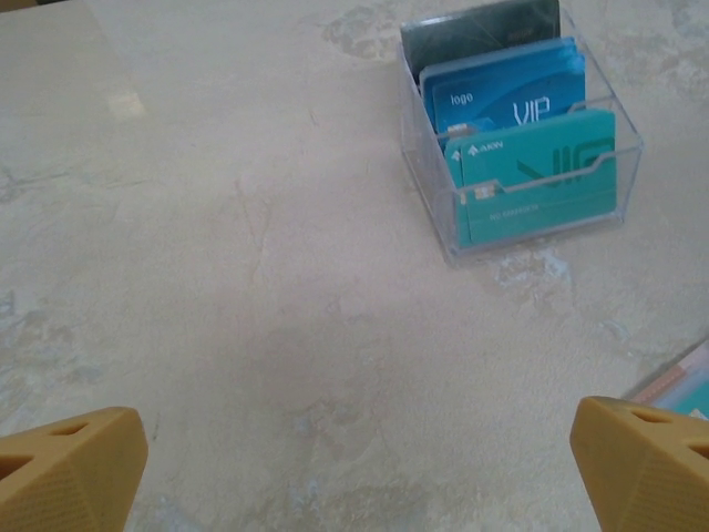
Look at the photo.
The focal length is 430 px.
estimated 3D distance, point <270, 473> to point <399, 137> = 22.0 cm
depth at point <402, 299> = 23.5 cm
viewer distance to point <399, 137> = 29.7 cm
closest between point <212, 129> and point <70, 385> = Point <70, 385>
